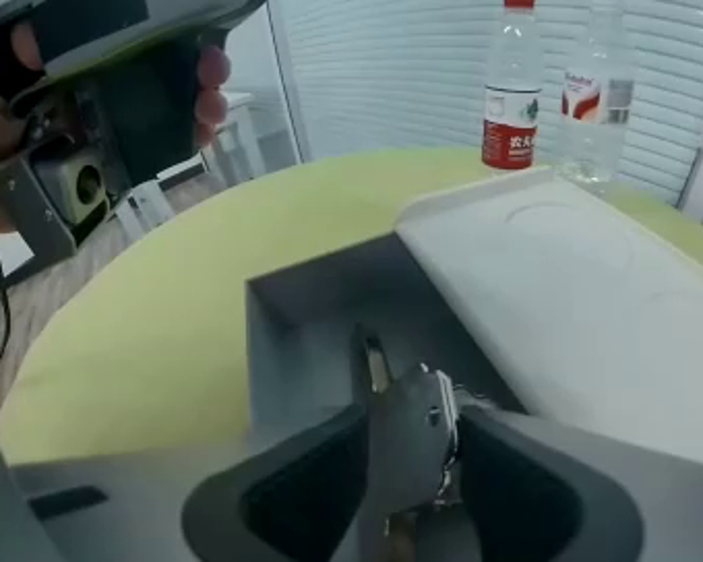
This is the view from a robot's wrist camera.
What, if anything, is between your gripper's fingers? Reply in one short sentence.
A grey, shiny metallic-looking object is between the fingers.
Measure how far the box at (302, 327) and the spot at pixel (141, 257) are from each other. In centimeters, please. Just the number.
29.4
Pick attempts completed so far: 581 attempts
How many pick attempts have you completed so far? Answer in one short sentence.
I have completed 581 attempts so far.
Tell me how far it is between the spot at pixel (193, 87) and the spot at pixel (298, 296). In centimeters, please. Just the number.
14.8
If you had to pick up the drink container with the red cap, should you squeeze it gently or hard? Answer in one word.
Gently
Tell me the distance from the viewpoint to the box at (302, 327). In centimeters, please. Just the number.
25.1
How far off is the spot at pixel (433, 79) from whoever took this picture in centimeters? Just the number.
53.2
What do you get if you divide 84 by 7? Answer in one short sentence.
84 divided by 7 is 12.
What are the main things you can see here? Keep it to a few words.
Two bottles, open grey box, yellow table, metallic object, hand with device, blinds
